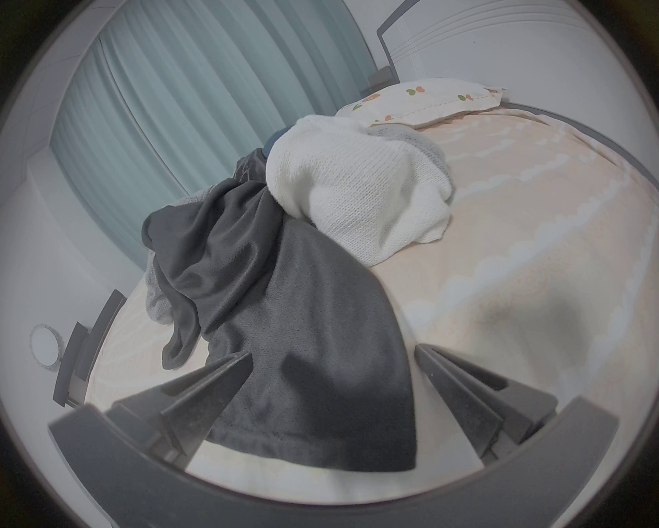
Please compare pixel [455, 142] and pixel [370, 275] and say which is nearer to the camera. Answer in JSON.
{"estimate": "pixel [370, 275]"}
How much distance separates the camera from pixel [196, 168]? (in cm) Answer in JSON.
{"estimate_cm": 106}
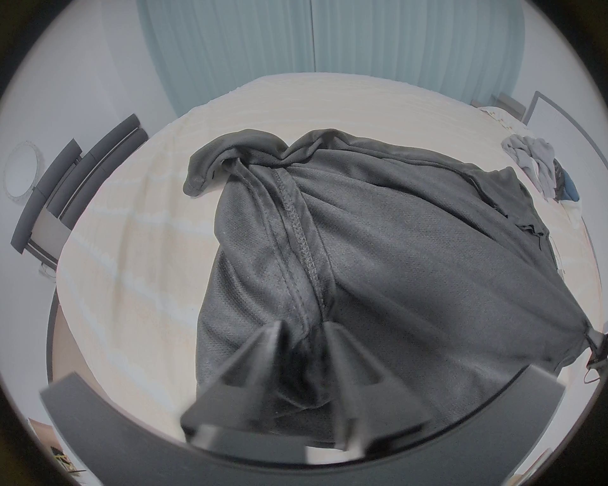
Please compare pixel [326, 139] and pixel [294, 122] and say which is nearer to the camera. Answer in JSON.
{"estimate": "pixel [326, 139]"}
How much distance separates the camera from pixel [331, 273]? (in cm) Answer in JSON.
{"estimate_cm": 10}
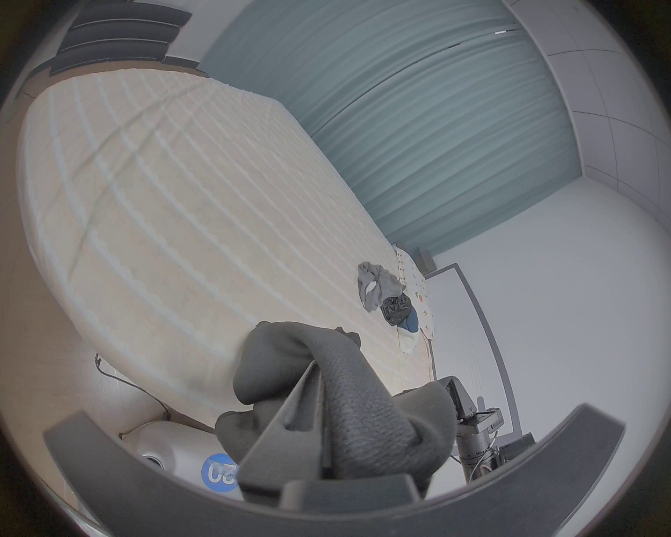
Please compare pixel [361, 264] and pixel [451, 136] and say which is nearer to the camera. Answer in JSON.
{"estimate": "pixel [361, 264]"}
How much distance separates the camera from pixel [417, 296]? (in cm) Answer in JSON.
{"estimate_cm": 109}
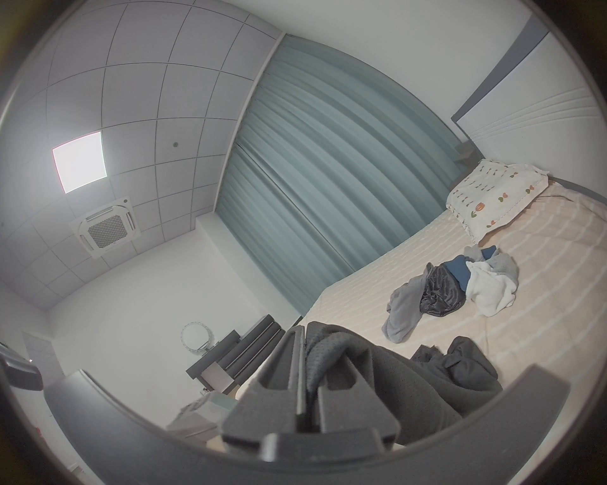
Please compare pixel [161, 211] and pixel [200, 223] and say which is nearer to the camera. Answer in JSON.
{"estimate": "pixel [161, 211]"}
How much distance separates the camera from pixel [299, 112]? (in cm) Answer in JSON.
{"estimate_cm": 149}
